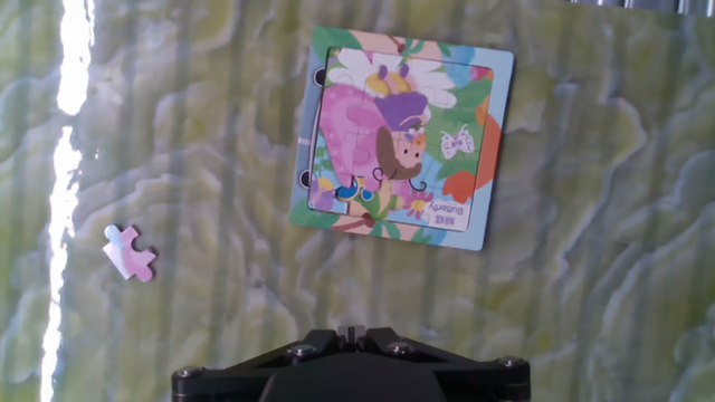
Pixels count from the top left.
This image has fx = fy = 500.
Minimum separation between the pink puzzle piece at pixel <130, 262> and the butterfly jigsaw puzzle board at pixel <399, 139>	10.9 centimeters
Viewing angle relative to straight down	5 degrees
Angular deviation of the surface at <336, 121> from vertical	89 degrees
